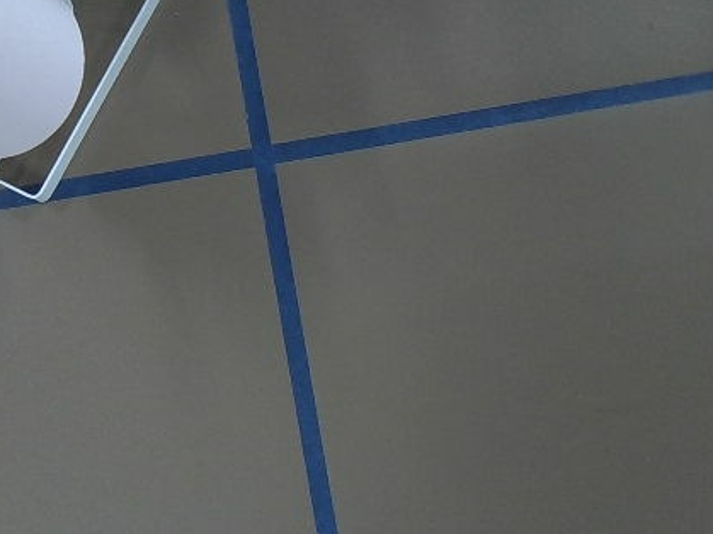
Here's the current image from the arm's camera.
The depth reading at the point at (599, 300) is 40 cm.
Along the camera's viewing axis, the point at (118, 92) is 39 cm out.
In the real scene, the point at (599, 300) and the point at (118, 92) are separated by 26 cm, point to point.
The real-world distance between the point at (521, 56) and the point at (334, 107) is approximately 10 cm.
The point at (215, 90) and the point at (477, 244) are 15 cm apart.
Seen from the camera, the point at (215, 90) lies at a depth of 39 cm.
